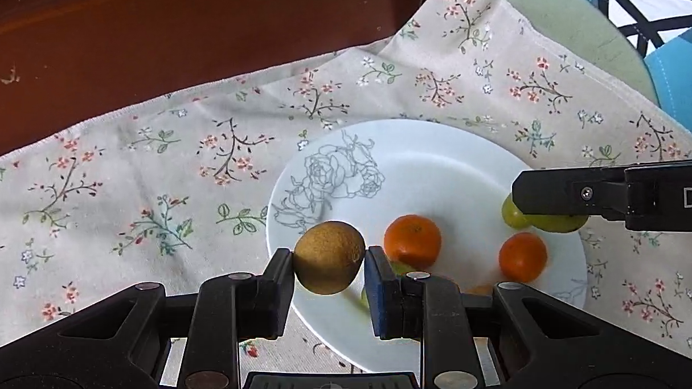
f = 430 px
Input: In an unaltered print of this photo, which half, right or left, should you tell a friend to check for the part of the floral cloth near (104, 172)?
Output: Left.
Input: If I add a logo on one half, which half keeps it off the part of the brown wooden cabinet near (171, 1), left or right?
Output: Right.
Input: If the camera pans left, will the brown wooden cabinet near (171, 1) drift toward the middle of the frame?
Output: Yes.
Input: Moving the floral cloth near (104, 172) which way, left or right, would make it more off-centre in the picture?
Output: Left.
